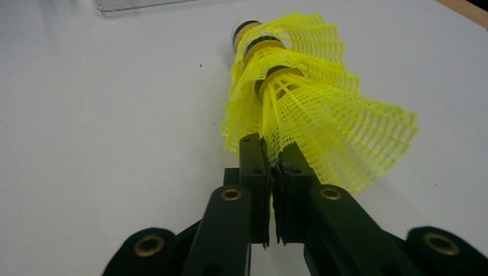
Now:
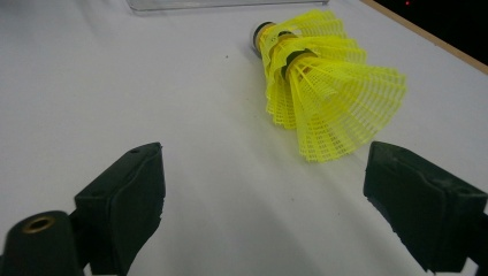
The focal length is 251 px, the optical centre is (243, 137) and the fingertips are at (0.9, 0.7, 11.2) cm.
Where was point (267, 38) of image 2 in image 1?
[244, 44]
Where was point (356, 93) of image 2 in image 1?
[350, 124]
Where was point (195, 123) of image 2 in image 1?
[142, 160]
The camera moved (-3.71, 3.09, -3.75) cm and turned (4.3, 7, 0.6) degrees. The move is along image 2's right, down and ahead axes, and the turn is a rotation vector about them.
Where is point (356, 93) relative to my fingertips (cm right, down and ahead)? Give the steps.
In image 1: (350, 124)
Lens distortion: small
Without the rotation = (350, 124) rotated by (-4.3, -7, -0.6) degrees = (315, 142)
Parallax in y = 142 − 93 = 49 px
Pixels from centre = 142 − 137 = 5 px
Depth = (focal length × move down − pixels from centre × move ahead) / parallax = (251 × 3.09 − 5 × (-3.75)) / 49 = (775.59 − (-18.75)) / 49 = 794.34 / 49 = 16.2 cm
Right of the camera = (x − centre x) × depth / focal length = (356 − 243) × 16.2 / 251 = 7.3 cm
Down from the camera = (y − centre y) × depth / focal length = (93 − 137) × 16.2 / 251 = -2.8 cm
Offset = (right, down, depth) − fingertips = (7.3, -2.8, 16.2) − (0.9, 0.7, 11.2) = (6.4, -3.5, 5.0) cm
Between the fingers? no
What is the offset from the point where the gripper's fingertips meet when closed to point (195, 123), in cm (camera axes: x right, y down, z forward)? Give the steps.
In image 1: (142, 160)
Lens distortion: small
Without the rotation = (142, 160) rotated by (-4.3, -7, -0.6) degrees = (103, 182)
Parallax in x = 103 − 195 = -92 px
Pixels from centre = 103 − 243 = -140 px
Depth = (focal length × move right − pixels from centre × move ahead) / parallax = (251 × (-3.71) − (-140) × (-3.75)) / (-92) = (-931.21 − 525) / (-92) = -1456.21 / (-92) = 15.8 cm
Right of the camera = (x − centre x) × depth / focal length = (195 − 243) × 15.8 / 251 = -3.0 cm
Down from the camera = (y − centre y) × depth / focal length = (123 − 137) × 15.8 / 251 = -0.9 cm
Offset = (right, down, depth) − fingertips = (-3.0, -0.9, 15.8) − (0.9, 0.7, 11.2) = (-3.9, -1.6, 4.6) cm
Between the fingers? no
